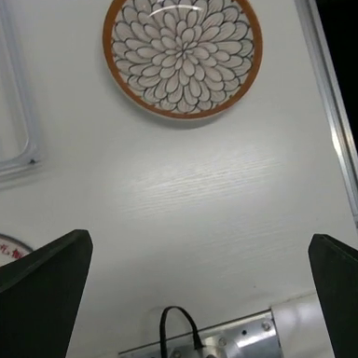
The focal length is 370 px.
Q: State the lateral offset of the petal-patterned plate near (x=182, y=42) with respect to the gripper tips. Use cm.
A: Approximately 2.1 centimetres left.
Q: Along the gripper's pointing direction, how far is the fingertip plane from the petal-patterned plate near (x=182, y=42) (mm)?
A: Looks like 393 millimetres.
